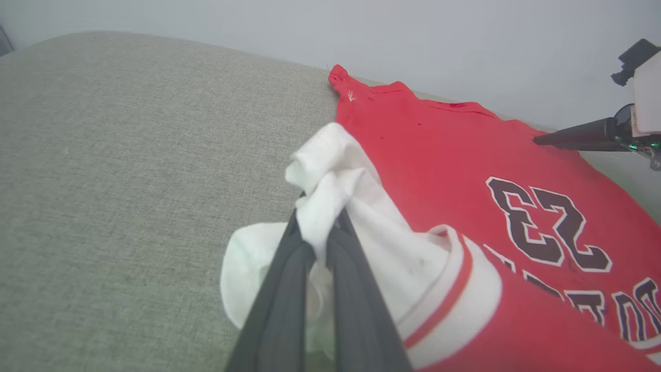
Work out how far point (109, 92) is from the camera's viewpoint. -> ~21.4cm
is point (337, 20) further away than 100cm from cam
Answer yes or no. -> no
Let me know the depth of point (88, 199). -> ~14.2cm
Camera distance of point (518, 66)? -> ~49.7cm
